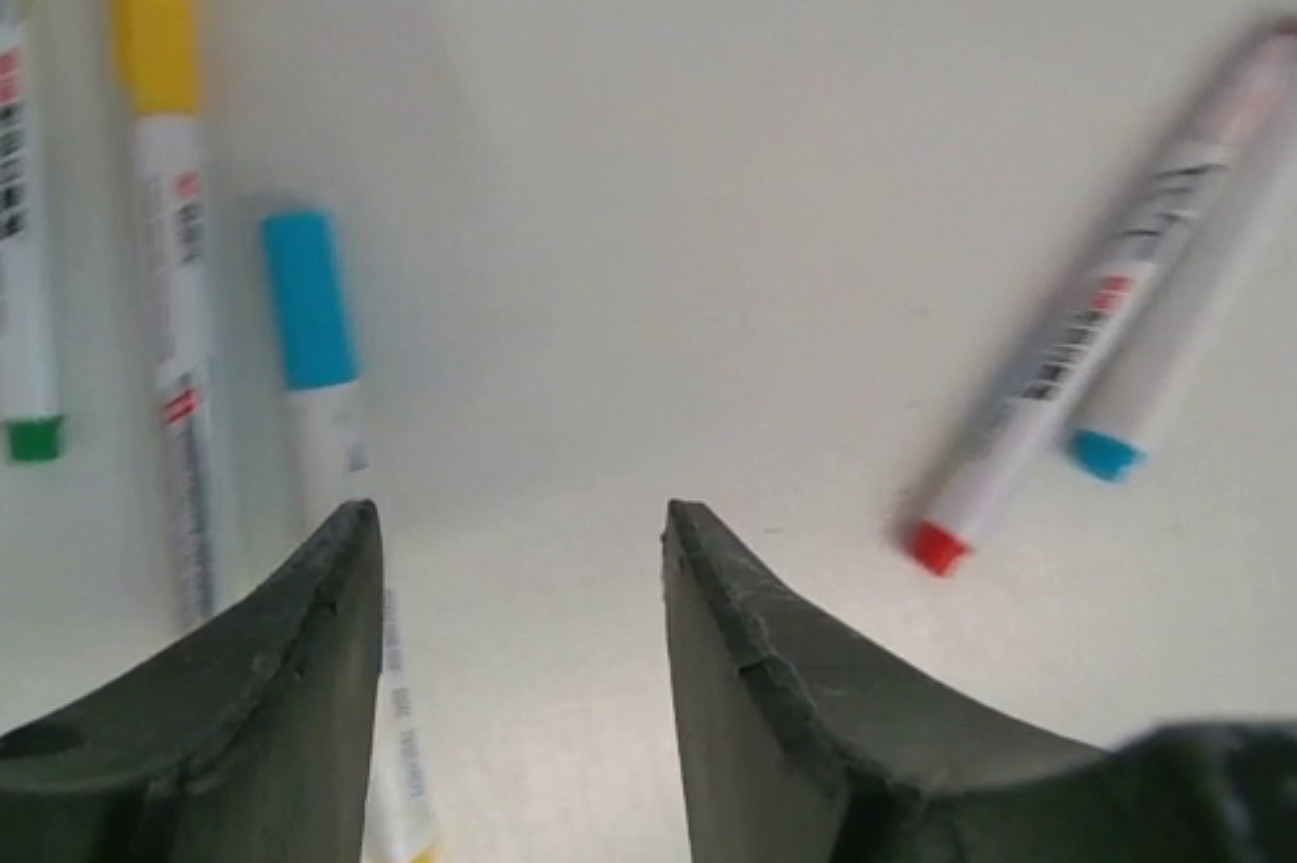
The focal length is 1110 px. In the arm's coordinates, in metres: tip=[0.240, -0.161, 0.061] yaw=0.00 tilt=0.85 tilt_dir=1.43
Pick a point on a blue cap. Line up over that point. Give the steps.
Blue cap: at (296, 229)
Going straight down, the gripper lands at: (482, 477)
Error right in the image ≈ -0.033 m
Error up in the image ≈ 0.045 m
Image right, in the arm's axes = (cos(yaw), sin(yaw)) = (cos(0.00), sin(0.00)) = (1.000, 0.000)
Image up, in the arm's axes = (-sin(yaw), cos(yaw)) = (0.000, 1.000)
Move = error right × image right + error up × image up = -0.033 × (1.000, 0.000) + 0.045 × (0.000, 1.000) = (-0.033, 0.045) m
New position = tip + move = (0.240, -0.161) + (-0.033, 0.045) = (0.207, -0.116) m
Distance to move = √((-0.033)² + 0.045²) = 0.056 m
Already lined up (within 0.02 m)? 0.056 ≥ 0.02, so no
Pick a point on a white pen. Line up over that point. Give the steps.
White pen: at (1128, 414)
Going straight down, the gripper lands at: (482, 477)
Error right in the image ≈ 0.127 m
Error up in the image ≈ 0.010 m
Image right, in the arm's axes = (cos(yaw), sin(yaw)) = (cos(0.00), sin(0.00)) = (1.000, 0.000)
Image up, in the arm's axes = (-sin(yaw), cos(yaw)) = (0.000, 1.000)
Move = error right × image right + error up × image up = 0.127 × (1.000, 0.000) + 0.010 × (0.000, 1.000) = (0.127, 0.010) m
New position = tip + move = (0.240, -0.161) + (0.127, 0.010) = (0.367, -0.151) m
Distance to move = √(0.127² + 0.010²) = 0.127 m
Already lined up (within 0.02 m)? 0.127 ≥ 0.02, so no
